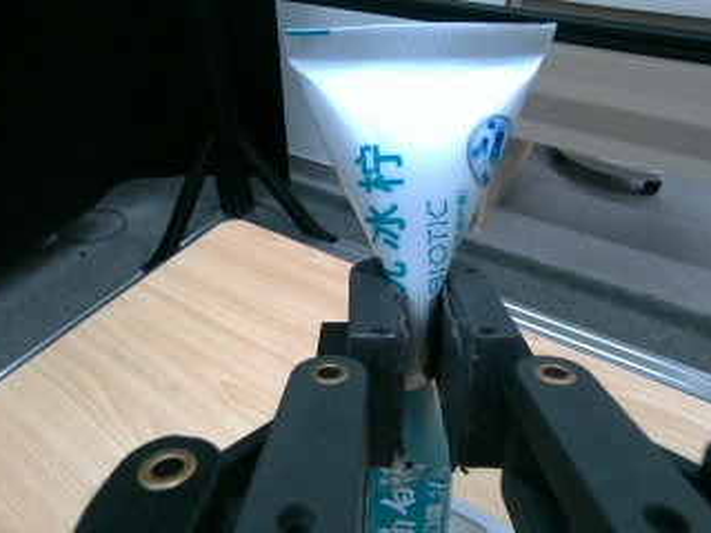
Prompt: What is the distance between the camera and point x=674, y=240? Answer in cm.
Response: ~145.3 centimetres.

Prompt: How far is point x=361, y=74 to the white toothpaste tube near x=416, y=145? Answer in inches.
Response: ~0.6 inches.

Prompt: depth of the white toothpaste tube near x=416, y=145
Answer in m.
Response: ~0.079 metres.

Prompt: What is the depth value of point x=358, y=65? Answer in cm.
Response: ~7.8 centimetres.

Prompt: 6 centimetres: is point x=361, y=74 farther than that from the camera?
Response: Yes.

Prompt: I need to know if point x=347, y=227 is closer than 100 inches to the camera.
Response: Yes.

